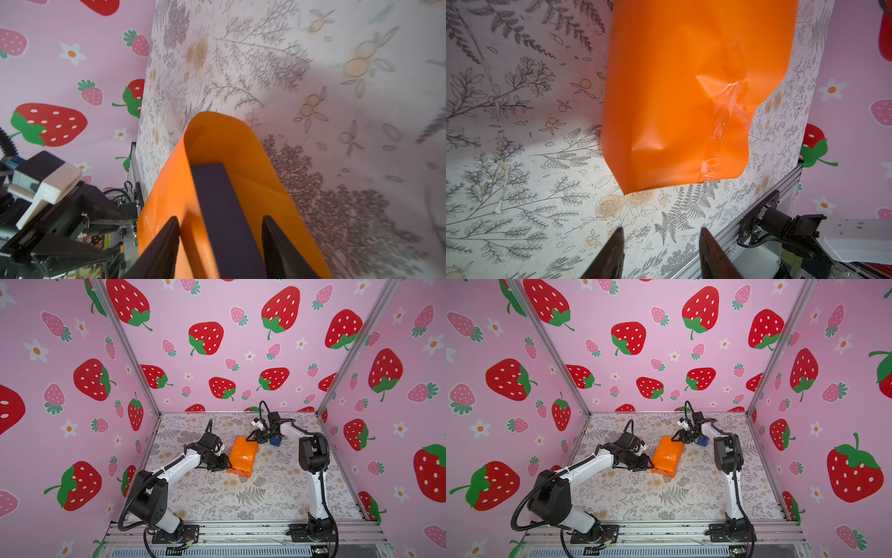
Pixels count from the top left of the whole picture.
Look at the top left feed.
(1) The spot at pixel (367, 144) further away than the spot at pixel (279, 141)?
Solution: nope
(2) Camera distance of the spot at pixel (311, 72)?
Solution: about 122 millimeters
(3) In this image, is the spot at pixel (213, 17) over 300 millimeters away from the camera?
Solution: nope
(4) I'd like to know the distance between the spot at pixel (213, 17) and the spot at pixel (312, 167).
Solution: about 229 millimeters
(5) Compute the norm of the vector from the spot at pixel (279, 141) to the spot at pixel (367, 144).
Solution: about 58 millimeters
